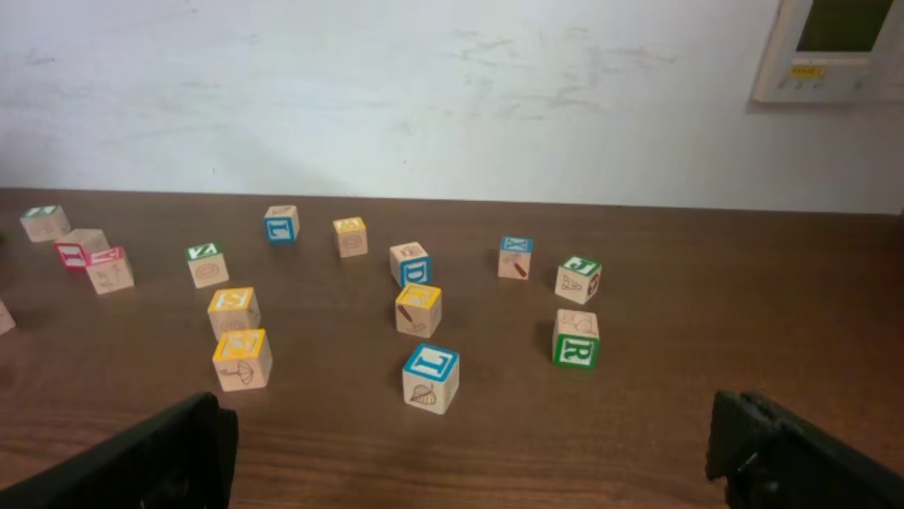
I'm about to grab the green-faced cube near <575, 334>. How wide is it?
3.2 cm
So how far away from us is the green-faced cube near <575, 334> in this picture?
33.9 cm
